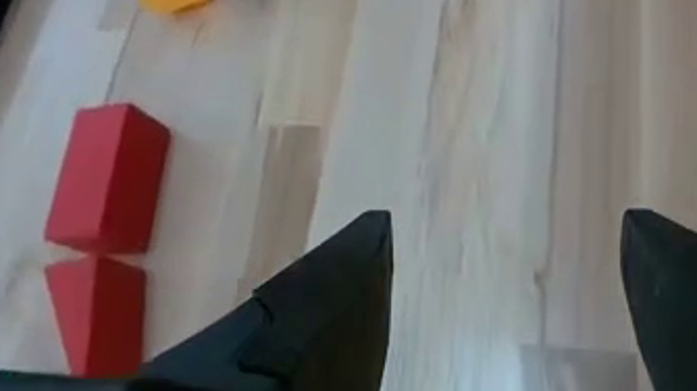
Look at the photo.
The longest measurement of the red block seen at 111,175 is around 0.064 m.
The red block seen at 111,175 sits 0.284 m from the camera.
